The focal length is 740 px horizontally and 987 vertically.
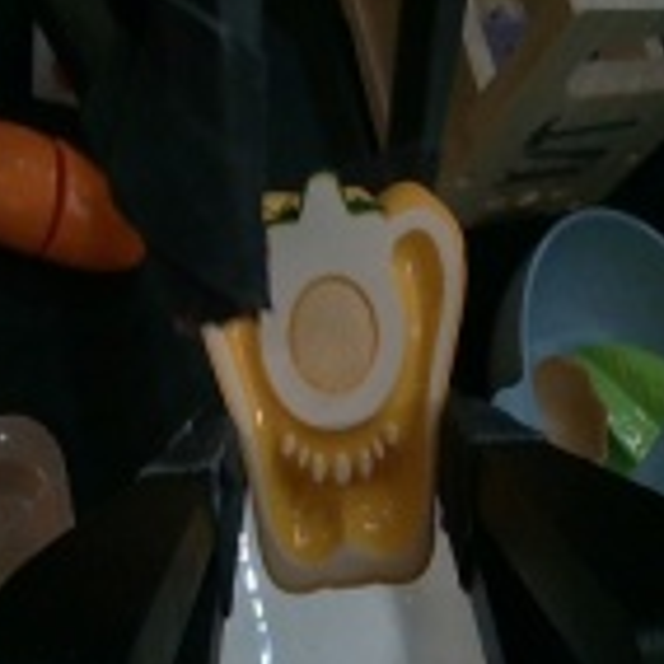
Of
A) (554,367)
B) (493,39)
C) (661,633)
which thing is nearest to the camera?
(661,633)

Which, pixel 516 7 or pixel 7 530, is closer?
pixel 7 530

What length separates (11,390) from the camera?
0.30 metres

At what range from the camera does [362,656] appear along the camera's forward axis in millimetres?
310

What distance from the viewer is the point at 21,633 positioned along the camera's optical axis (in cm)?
7.4

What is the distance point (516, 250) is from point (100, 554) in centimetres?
36.3

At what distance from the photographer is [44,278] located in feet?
1.05

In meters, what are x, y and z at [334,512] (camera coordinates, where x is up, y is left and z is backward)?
(-0.024, 0.000, -0.133)

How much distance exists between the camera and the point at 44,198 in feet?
0.96

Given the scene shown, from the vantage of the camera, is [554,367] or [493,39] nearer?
[554,367]

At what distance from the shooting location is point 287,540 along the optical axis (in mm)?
132

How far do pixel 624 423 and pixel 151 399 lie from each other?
0.718 ft

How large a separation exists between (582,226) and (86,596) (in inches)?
12.56

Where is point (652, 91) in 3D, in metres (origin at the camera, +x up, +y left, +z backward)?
(0.082, -0.145, -0.339)

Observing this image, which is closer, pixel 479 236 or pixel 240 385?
pixel 240 385

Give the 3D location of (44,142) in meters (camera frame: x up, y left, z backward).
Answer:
(0.059, 0.119, -0.299)

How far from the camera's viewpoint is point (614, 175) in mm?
413

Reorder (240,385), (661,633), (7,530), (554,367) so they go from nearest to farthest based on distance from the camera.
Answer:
(661,633) → (240,385) → (7,530) → (554,367)

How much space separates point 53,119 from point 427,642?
0.25 m

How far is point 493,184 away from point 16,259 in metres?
0.23

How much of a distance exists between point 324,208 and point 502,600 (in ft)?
0.19

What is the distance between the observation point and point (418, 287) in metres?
0.13

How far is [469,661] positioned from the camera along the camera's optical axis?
0.929ft
